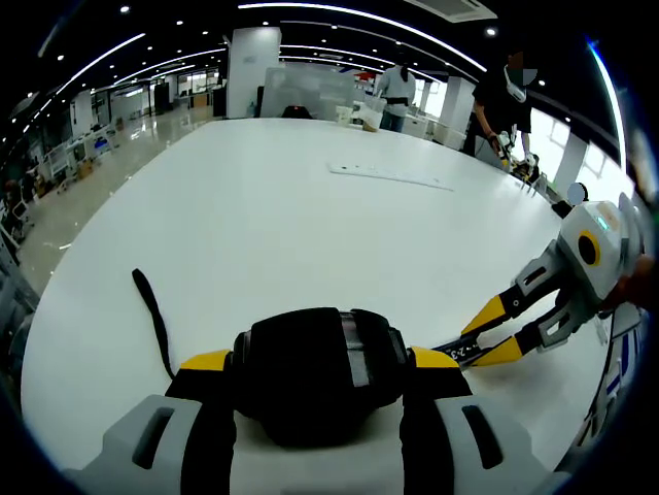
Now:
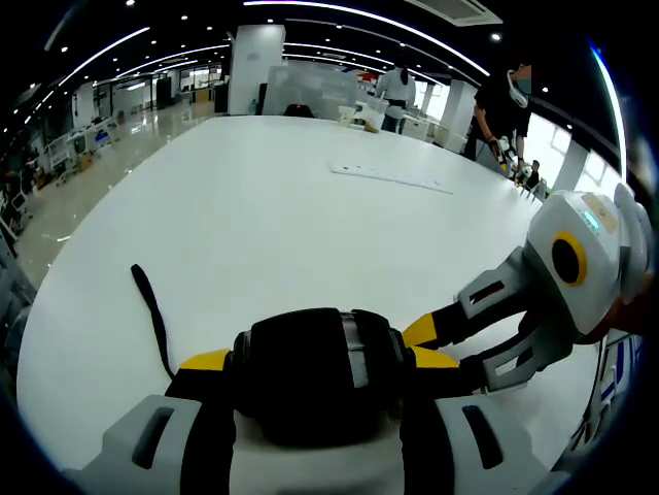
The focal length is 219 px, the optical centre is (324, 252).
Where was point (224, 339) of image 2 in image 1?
[225, 340]
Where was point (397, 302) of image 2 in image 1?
[399, 300]
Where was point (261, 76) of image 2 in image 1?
[258, 79]
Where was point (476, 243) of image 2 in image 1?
[477, 239]
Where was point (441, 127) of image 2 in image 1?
[440, 124]
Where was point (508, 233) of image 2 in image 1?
[509, 229]
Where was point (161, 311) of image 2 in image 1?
[162, 314]
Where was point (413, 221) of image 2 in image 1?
[413, 218]
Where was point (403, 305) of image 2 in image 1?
[404, 303]
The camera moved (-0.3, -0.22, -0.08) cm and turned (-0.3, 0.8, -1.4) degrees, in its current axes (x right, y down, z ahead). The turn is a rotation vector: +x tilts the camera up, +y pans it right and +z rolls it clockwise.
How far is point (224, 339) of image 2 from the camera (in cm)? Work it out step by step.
Match in image 1: (225, 340)
Lens distortion: too large to triangulate
Depth by eye: about 14.9 cm
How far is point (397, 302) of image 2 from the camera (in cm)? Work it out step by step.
Match in image 1: (399, 300)
Lens distortion: small
Corrected for the turn = (399, 300) rotated by (0.3, -0.8, 1.4) degrees = (394, 300)
Shift in x = 394 - 397 = -3 px, too small to triangulate
Depth by eye: about 20.2 cm
